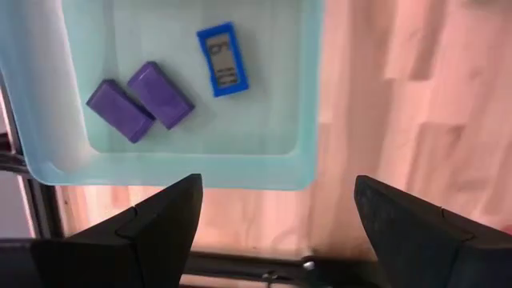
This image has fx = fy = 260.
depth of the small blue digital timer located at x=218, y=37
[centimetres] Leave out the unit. 23.6
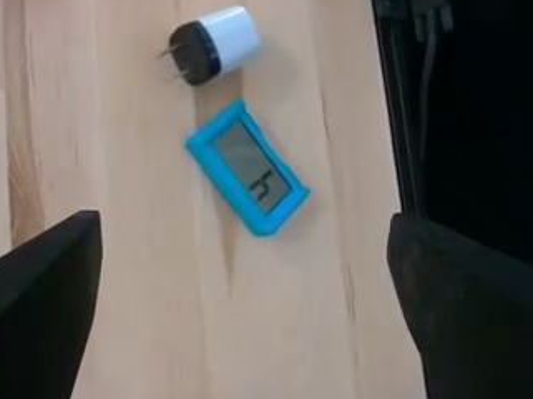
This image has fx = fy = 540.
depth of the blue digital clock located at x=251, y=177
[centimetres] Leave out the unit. 27.6
